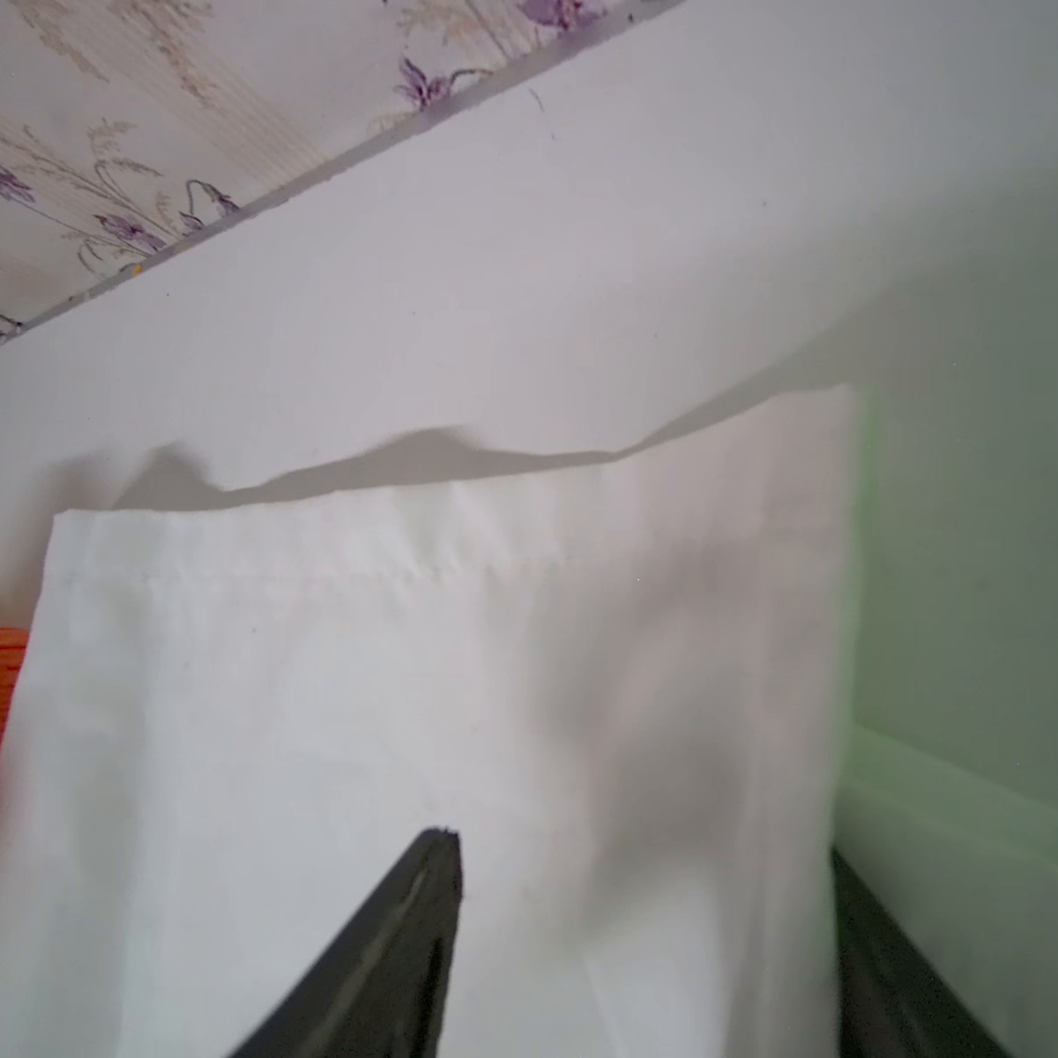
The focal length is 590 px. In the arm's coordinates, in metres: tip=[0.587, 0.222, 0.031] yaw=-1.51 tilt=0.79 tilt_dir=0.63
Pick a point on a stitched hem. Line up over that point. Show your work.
Stitched hem: at (306, 548)
Going straight down, the gripper lands at: (645, 840)
Offset right in the image: about -0.095 m
Offset up in the image: about 0.054 m
Image right, in the arm's axes = (cos(yaw), sin(yaw)) = (cos(-1.51), sin(-1.51)) = (0.061, -0.998)
Image up, in the arm's axes = (-sin(yaw), cos(yaw)) = (0.998, 0.061)
Move = offset right * image right + offset up * image up = -0.095 * (0.061, -0.998) + 0.054 * (0.998, 0.061) = (0.048, 0.098) m
New position = tip + move = (0.587, 0.222) + (0.048, 0.098) = (0.635, 0.320) m
Distance to move = sqrt(0.048^2 + 0.098^2) = 0.109 m
Lined up already (within 0.02 m)? 0.109 >= 0.02, so no
